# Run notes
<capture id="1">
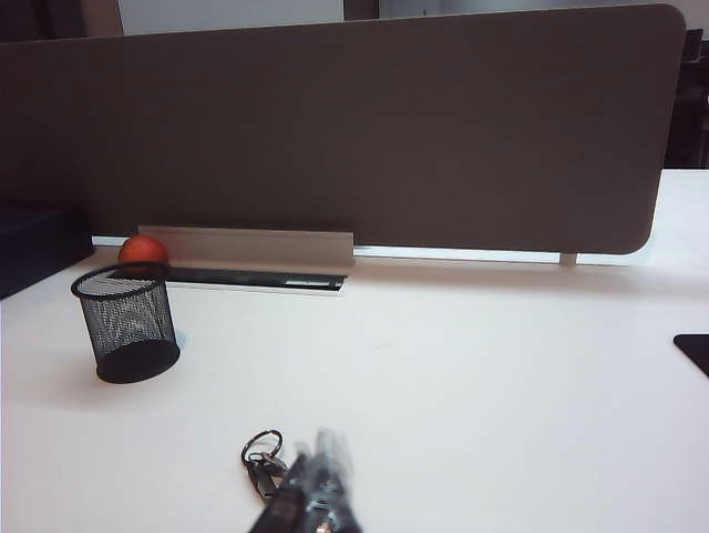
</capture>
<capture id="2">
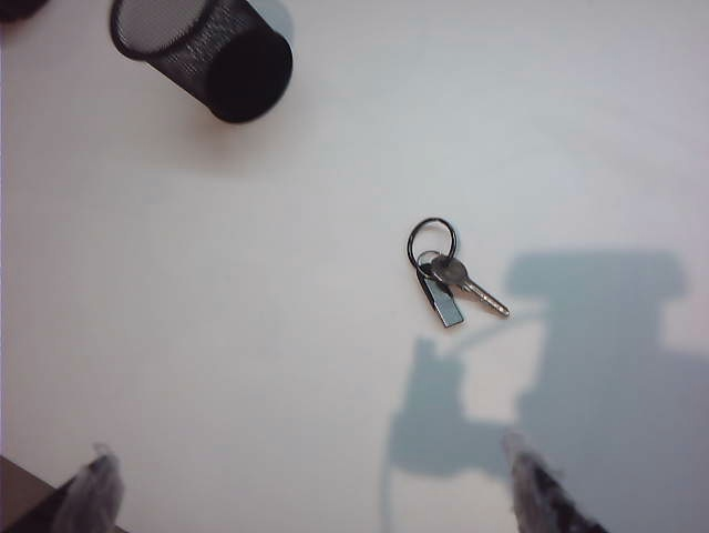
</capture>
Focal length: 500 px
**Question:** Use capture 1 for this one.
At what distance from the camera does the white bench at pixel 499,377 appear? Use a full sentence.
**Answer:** The estimated depth of the white bench at pixel 499,377 from the camera is 0.495 meters.

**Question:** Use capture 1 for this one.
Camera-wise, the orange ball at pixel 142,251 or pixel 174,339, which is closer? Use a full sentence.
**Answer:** Looking at the orange ball at pixel 142,251 and pixel 174,339, the camera sits closer to pixel 174,339.

